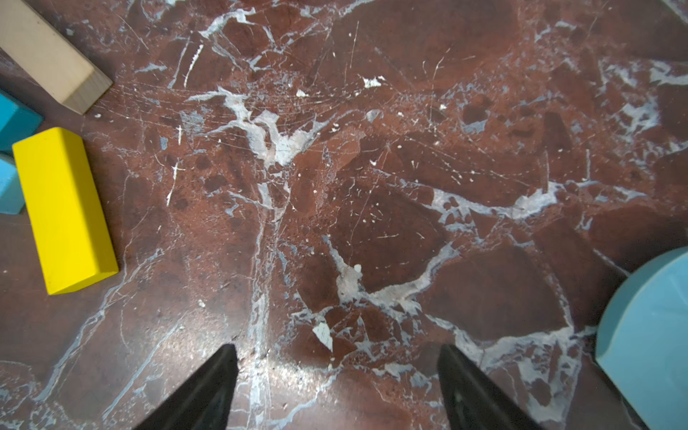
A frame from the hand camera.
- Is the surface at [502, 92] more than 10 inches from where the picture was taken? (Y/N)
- N
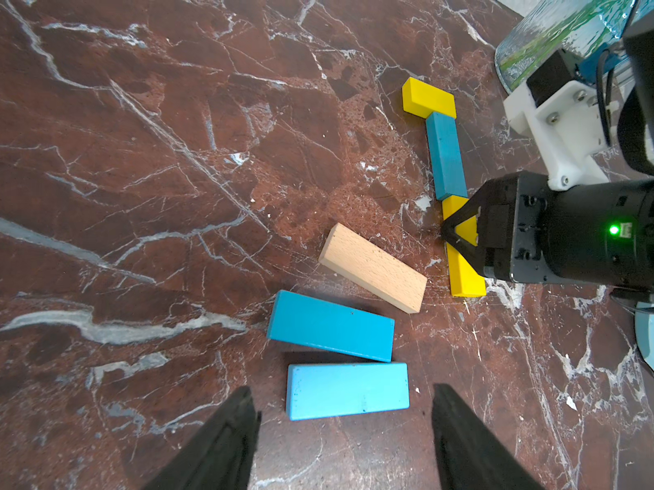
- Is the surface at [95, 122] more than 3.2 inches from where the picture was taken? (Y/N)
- Y
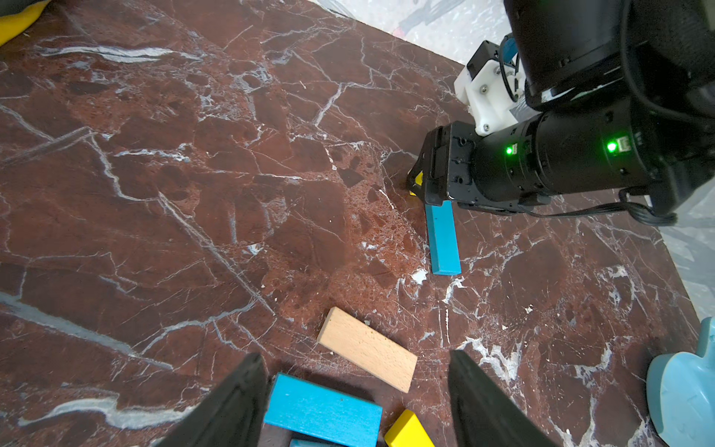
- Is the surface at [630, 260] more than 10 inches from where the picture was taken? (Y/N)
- Y
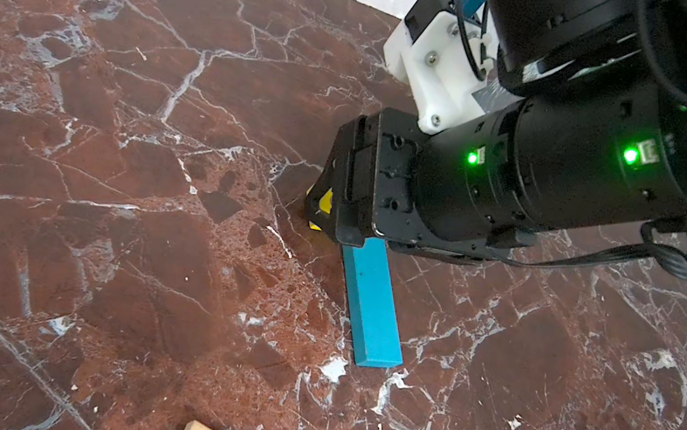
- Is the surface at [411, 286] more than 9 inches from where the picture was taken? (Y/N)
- Y
